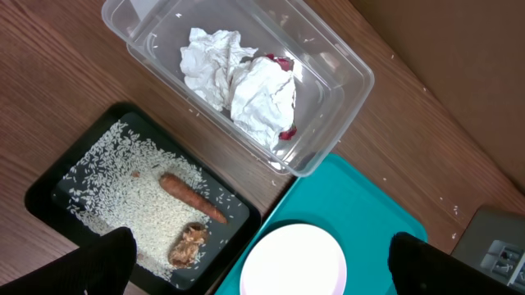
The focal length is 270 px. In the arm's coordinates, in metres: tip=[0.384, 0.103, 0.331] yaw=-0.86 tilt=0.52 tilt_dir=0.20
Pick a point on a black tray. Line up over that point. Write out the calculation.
Black tray: pixel (47, 196)
Where the gripper would land: (204, 168)
Offset right in the image: about -0.211 m
Offset up in the image: about -0.038 m
Image right, in the arm's axes = (cos(yaw), sin(yaw)) = (cos(-0.86), sin(-0.86)) = (0.652, -0.758)
Image up, in the arm's axes = (-sin(yaw), cos(yaw)) = (0.758, 0.652)
Move = offset right * image right + offset up * image up = -0.211 * (0.652, -0.758) + (-0.038) * (0.758, 0.652) = (-0.166, 0.135) m
New position = tip + move = (0.384, 0.103) + (-0.166, 0.135) = (0.218, 0.238) m
Length of the move = sqrt((-0.166)^2 + 0.135^2) = 0.214 m
Lined up before the move (within 0.02 m)? 0.214 >= 0.02, so no
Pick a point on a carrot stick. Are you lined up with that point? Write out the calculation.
Carrot stick: pixel (174, 185)
Where the gripper would land: (204, 168)
Offset right in the image: about -0.044 m
Offset up in the image: about -0.023 m
Image right, in the arm's axes = (cos(yaw), sin(yaw)) = (cos(-0.86), sin(-0.86)) = (0.652, -0.758)
Image up, in the arm's axes = (-sin(yaw), cos(yaw)) = (0.758, 0.652)
Move = offset right * image right + offset up * image up = -0.044 * (0.652, -0.758) + (-0.023) * (0.758, 0.652) = (-0.046, 0.018) m
New position = tip + move = (0.384, 0.103) + (-0.046, 0.018) = (0.338, 0.121) m
Length of the move = sqrt((-0.046)^2 + 0.018^2) = 0.049 m
Lined up (within 0.02 m)? 0.049 >= 0.02, so no
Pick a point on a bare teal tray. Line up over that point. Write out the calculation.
Bare teal tray: pixel (334, 201)
Where the gripper would land: (204, 168)
Offset right in the image: about 0.226 m
Offset up in the image: about -0.061 m
Image right, in the arm's axes = (cos(yaw), sin(yaw)) = (cos(-0.86), sin(-0.86)) = (0.652, -0.758)
Image up, in the arm's axes = (-sin(yaw), cos(yaw)) = (0.758, 0.652)
Move = offset right * image right + offset up * image up = 0.226 * (0.652, -0.758) + (-0.061) * (0.758, 0.652) = (0.101, -0.211) m
New position = tip + move = (0.384, 0.103) + (0.101, -0.211) = (0.485, -0.108) m
Length of the move = sqrt(0.101^2 + (-0.211)^2) = 0.234 m
Lined up before the move (within 0.02 m)? 0.234 >= 0.02, so no
